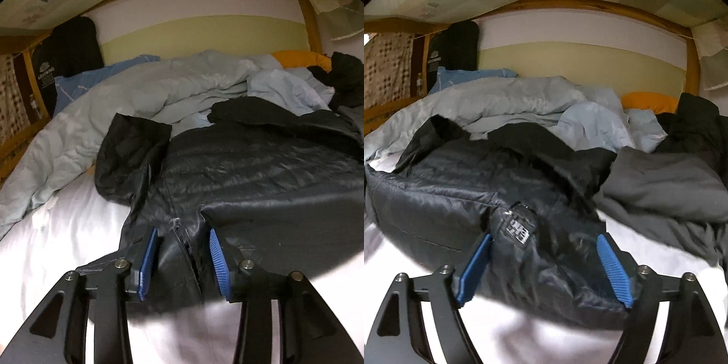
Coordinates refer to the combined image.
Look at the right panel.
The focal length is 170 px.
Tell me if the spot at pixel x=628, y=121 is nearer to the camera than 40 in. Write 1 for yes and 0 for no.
1

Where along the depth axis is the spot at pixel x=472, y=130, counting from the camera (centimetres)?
About 66.7 cm from the camera.

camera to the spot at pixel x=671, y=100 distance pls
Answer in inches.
The depth is 27.1 in.

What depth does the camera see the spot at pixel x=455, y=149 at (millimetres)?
It's about 440 mm away.

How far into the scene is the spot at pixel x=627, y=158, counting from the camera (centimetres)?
31.1 cm, roughly.

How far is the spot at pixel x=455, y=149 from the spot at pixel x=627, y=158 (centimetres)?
About 43.8 cm.

